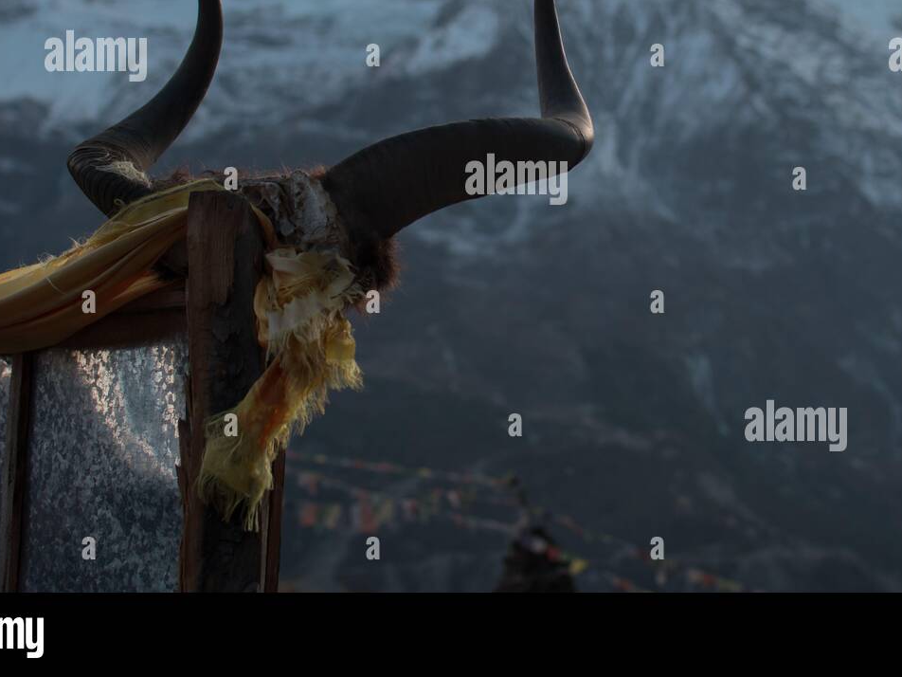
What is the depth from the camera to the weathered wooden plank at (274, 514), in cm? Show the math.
Edges: (277, 457), (269, 593)
Real span across the line of sight ≈ 38.0 cm
Span in pixels = √((277 - 269)² + (593 - 457)²) = 136 px
Focal length ≈ 1500 px
Depth = focal length × real span / span in pixels = 1500 × 38.0 / 136 = 419.1 cm
